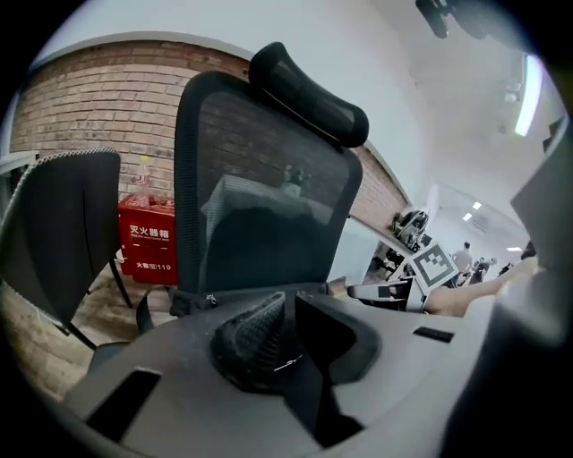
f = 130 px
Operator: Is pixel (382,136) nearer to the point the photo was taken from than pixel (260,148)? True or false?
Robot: false
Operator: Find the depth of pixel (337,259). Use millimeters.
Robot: I'd estimate 580 millimeters.
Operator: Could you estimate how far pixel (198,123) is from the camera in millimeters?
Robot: I'd say 175 millimeters.
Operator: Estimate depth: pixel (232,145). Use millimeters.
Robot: It's 224 millimeters away.
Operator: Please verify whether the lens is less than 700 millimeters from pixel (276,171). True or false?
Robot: true
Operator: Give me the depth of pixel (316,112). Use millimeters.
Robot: Pixel (316,112) sits about 267 millimeters away.
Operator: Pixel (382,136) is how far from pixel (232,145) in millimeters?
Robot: It comes to 1411 millimeters.
